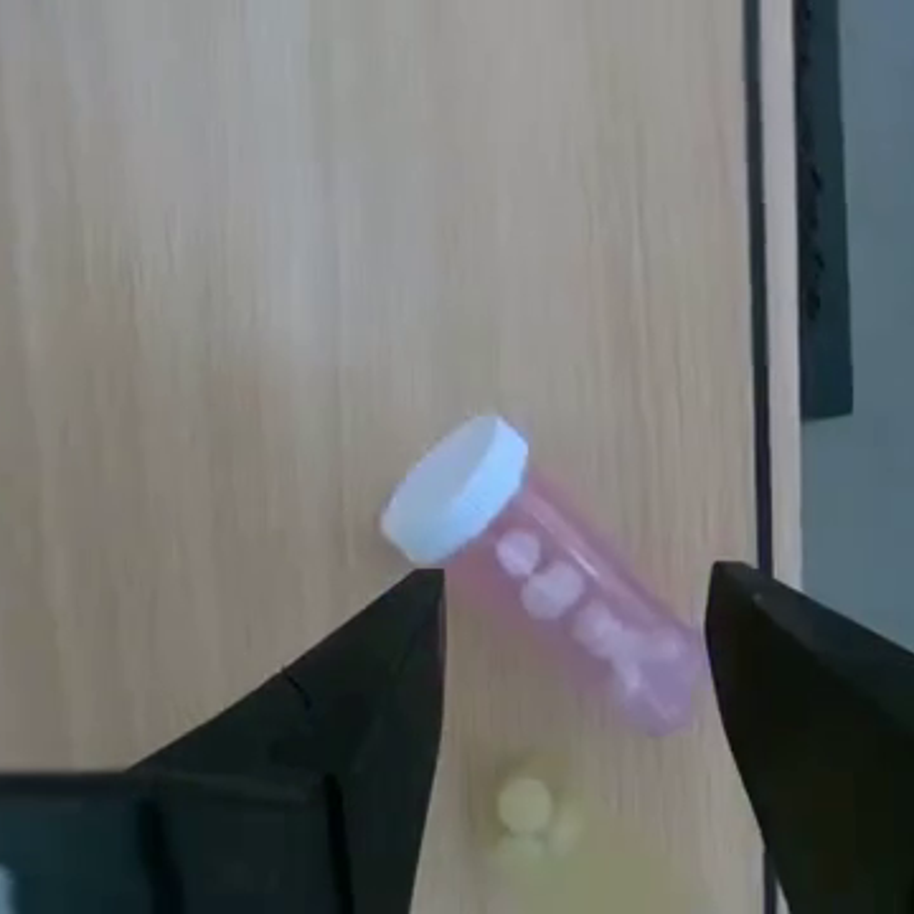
Please say distance from gripper finger tip until the white cap. -> about 4.3 cm
Please say distance from gripper finger tip until the pale pink medicine bottle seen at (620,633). -> about 5.7 cm
